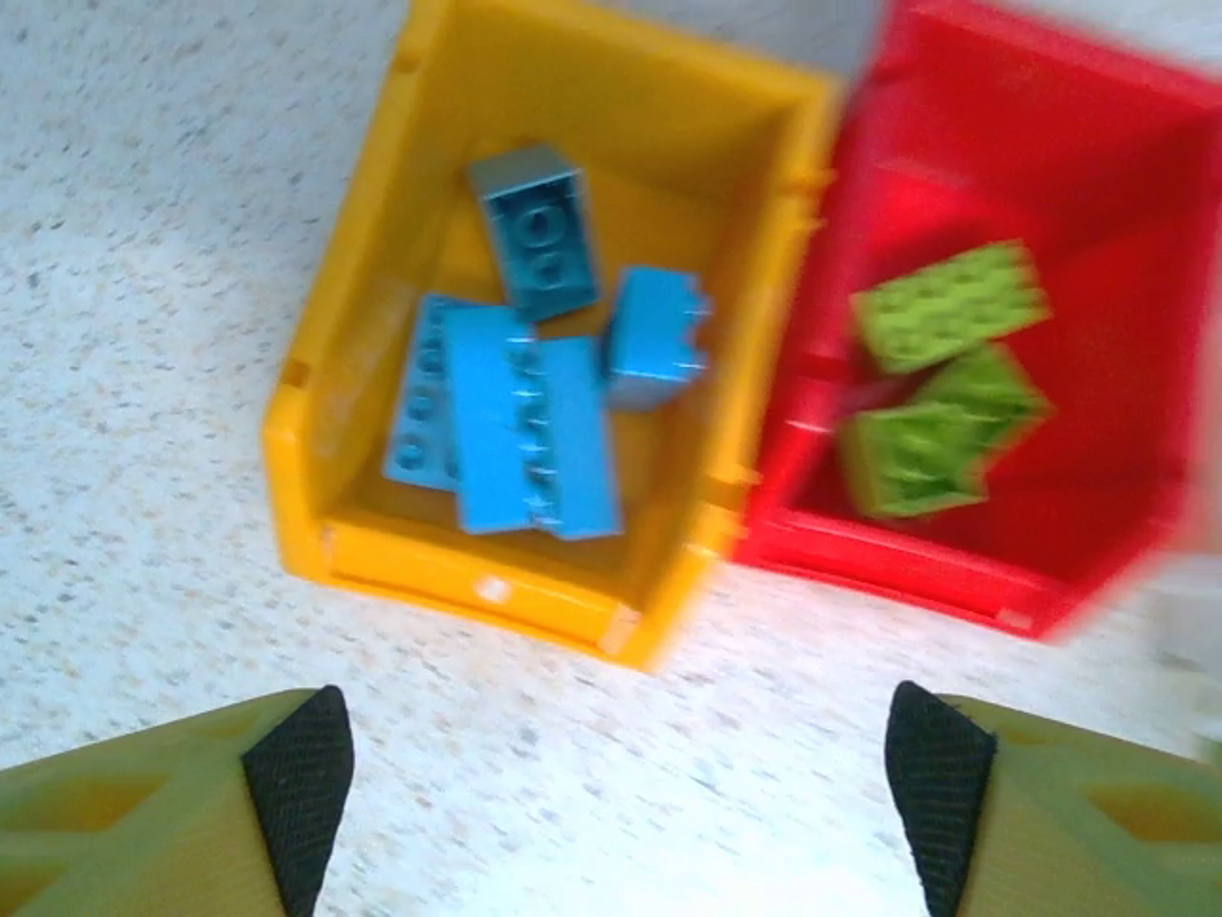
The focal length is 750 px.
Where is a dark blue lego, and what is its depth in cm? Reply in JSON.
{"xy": [531, 195], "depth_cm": 24.1}
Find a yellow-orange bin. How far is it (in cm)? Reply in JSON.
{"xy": [697, 138], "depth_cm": 23.6}
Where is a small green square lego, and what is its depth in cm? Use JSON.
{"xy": [919, 319], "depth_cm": 26.5}
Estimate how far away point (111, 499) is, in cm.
25.1
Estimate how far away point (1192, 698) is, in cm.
28.6
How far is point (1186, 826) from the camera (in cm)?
6.3
